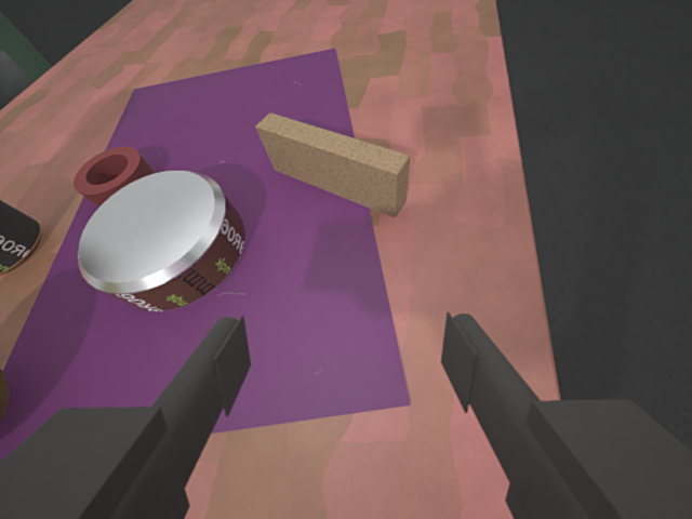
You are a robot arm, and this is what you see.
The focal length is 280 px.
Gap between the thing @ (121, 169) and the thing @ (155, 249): 3.0 centimeters
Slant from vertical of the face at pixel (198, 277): 0 degrees
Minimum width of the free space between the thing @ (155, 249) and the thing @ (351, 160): 4.4 centimeters
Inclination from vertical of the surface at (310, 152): 0 degrees
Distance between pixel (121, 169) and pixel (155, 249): 13.8 centimeters
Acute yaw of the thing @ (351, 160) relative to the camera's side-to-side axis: 32 degrees
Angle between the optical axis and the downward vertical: 30 degrees
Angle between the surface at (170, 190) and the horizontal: 0 degrees
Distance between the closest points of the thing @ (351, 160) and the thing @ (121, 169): 9.9 centimeters
